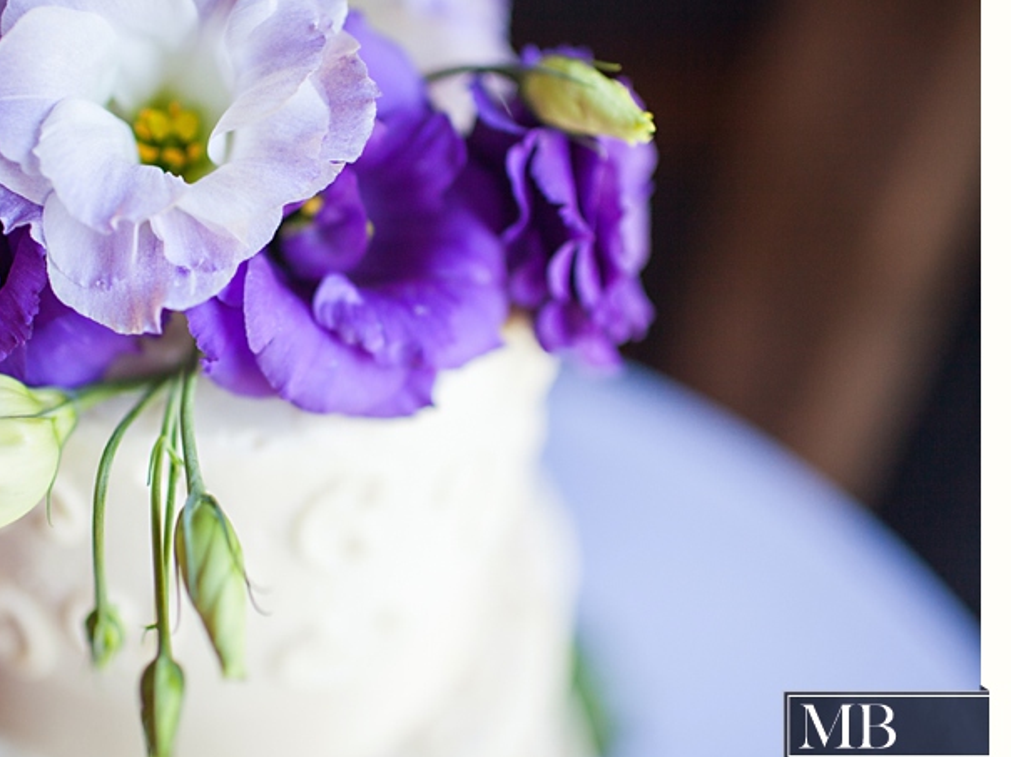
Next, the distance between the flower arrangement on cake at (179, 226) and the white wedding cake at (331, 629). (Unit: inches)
~4.6 inches
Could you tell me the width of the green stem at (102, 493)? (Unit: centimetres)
~0.2 centimetres
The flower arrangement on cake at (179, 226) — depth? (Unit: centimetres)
~26.9 centimetres
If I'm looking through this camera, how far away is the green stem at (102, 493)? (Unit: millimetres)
~281 millimetres
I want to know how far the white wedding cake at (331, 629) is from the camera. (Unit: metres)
~0.352 metres
